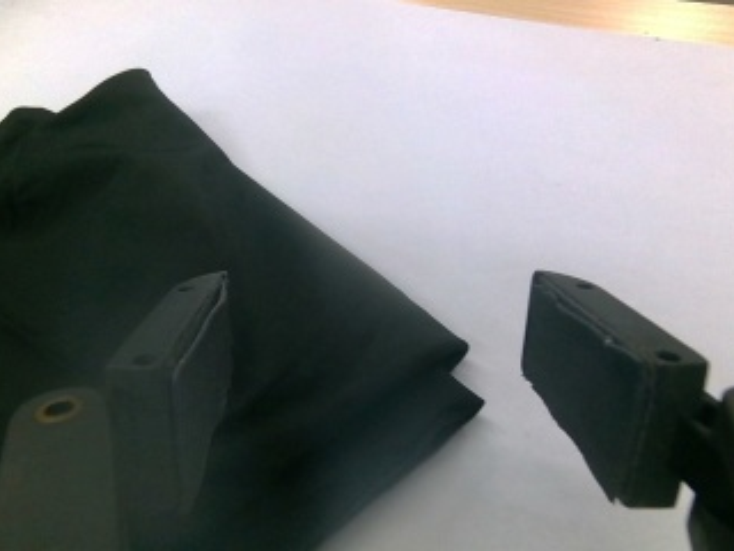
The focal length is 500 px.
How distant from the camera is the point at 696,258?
179 mm

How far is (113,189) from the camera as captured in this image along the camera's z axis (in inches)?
7.50

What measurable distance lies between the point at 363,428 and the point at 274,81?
19.8 centimetres

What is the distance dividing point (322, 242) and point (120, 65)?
204 millimetres

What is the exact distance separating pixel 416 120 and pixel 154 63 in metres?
0.16

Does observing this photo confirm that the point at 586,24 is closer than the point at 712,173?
No

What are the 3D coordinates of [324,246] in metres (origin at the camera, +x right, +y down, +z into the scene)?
(-0.015, -0.010, 0.172)

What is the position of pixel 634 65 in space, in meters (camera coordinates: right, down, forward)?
(0.133, -0.105, 0.258)

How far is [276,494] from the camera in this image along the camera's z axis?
12.9 cm

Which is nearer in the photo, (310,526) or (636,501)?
(636,501)

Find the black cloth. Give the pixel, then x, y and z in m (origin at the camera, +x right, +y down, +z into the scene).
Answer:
(79, 265), at (-0.105, -0.004, 0.173)

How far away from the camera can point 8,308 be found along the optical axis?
0.540 feet

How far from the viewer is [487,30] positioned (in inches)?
11.34

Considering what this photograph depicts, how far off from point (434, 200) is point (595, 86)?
11.3 cm

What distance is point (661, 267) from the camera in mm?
177

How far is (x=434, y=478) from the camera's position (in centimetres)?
13.4

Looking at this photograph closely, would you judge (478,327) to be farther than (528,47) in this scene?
No

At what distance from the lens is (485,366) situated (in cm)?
15.5
